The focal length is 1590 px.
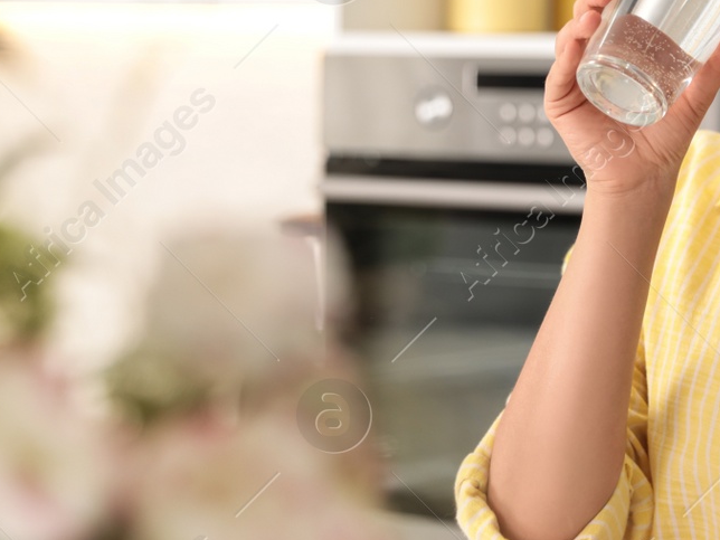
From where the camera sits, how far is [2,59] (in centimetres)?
24

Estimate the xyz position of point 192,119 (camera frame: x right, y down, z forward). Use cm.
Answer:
(-3, -3, 33)

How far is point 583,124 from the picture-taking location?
107cm

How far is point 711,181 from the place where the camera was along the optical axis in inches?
48.5

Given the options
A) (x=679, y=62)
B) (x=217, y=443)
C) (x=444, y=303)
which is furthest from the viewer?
(x=444, y=303)

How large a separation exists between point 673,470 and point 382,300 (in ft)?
3.93

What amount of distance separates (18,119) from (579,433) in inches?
34.6

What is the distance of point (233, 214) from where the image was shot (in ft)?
0.77

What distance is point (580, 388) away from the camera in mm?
1095

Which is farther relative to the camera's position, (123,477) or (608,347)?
(608,347)

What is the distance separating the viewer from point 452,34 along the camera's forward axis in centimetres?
254

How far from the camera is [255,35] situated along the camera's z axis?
2.60m

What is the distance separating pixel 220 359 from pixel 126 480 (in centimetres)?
2

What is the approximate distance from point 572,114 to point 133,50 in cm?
85

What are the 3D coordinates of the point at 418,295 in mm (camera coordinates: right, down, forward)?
(86, 37, 2328)

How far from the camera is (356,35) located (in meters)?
2.47

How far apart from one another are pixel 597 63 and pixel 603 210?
16 cm

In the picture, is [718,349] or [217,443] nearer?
[217,443]

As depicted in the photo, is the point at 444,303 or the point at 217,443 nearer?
the point at 217,443

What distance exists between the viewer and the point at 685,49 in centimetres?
95

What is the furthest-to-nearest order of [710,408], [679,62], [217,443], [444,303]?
[444,303] > [710,408] > [679,62] > [217,443]

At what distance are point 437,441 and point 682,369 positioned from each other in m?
1.08

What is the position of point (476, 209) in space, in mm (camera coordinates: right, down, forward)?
(167, -86, 2275)
